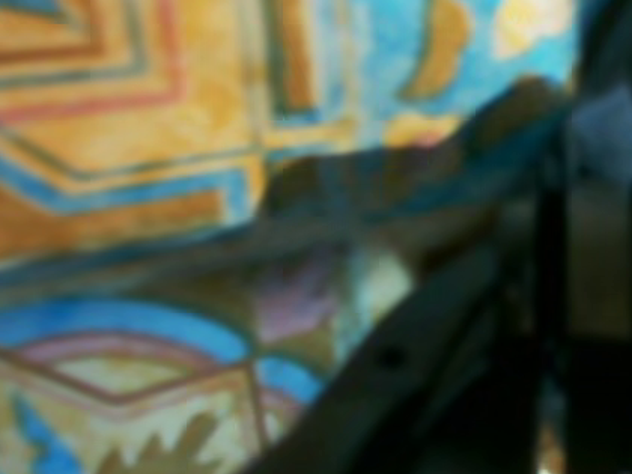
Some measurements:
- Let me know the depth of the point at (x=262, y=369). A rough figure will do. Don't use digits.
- twelve centimetres
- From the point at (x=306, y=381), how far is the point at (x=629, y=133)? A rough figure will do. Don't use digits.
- six centimetres
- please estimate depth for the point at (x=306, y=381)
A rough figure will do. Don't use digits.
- twelve centimetres
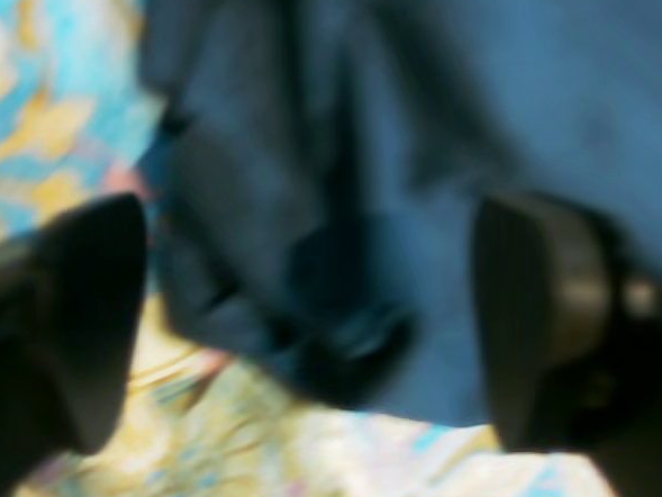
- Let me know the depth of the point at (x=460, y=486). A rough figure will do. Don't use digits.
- eighteen centimetres
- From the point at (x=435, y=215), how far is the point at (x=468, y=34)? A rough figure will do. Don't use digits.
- five centimetres
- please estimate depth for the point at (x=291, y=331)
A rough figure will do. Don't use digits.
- sixteen centimetres
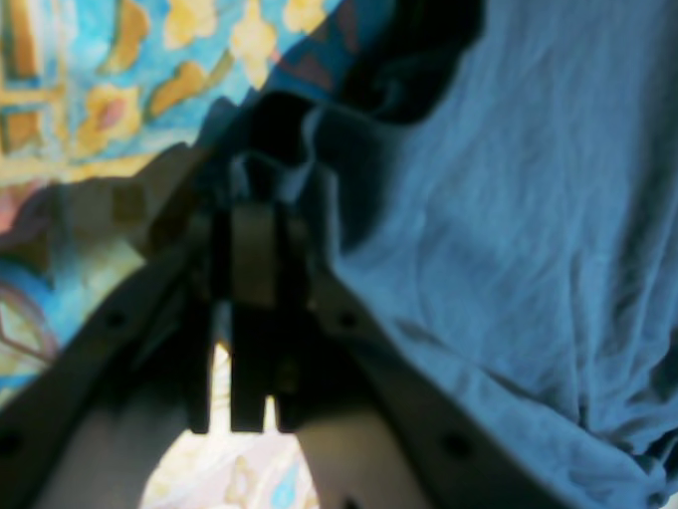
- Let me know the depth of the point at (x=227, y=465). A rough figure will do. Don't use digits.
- fifteen centimetres
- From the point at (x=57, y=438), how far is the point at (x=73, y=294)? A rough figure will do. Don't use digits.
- five centimetres
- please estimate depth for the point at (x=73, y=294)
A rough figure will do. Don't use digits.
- ten centimetres
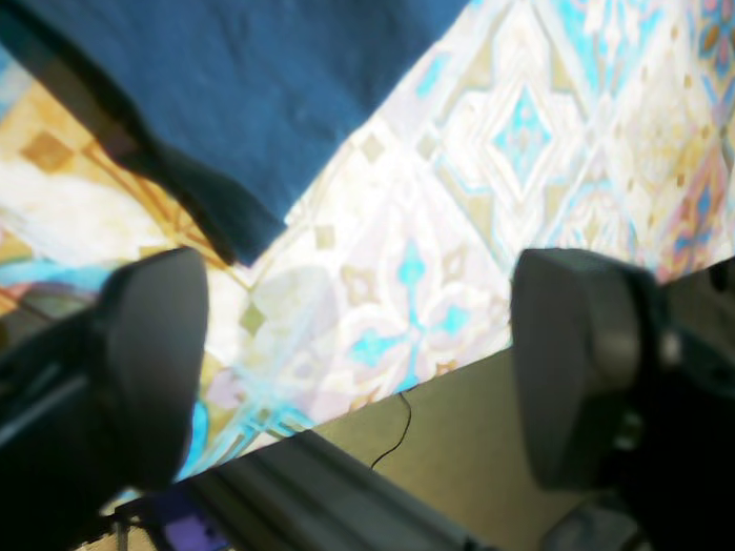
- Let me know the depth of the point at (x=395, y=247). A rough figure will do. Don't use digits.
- twenty centimetres
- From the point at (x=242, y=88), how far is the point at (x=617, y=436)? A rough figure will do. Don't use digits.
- twelve centimetres
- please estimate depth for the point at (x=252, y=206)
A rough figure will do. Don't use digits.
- sixteen centimetres
